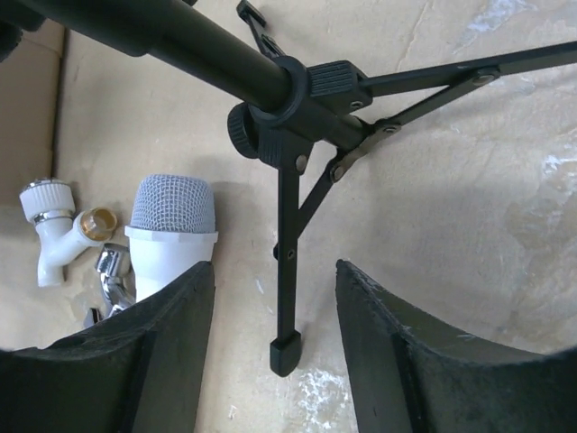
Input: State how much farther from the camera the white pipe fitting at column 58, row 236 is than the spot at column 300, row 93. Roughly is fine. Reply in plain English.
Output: The white pipe fitting at column 58, row 236 is 0.18 m farther back.
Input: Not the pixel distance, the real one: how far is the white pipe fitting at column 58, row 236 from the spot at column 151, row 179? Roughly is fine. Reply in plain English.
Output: About 0.16 m apart.
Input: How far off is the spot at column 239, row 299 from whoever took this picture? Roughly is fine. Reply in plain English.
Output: The camera is 0.22 m from the spot at column 239, row 299.
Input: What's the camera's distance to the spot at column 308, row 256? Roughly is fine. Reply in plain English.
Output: 0.19 m or so.
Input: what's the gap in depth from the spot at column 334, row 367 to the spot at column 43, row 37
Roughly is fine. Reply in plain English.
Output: Just about 0.17 m.
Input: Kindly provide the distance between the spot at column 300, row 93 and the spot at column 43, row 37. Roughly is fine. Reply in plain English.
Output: Just about 0.34 m.
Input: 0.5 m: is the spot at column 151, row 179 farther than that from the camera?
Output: nope
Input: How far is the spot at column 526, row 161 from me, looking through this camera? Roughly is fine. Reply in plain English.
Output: Roughly 0.15 m.
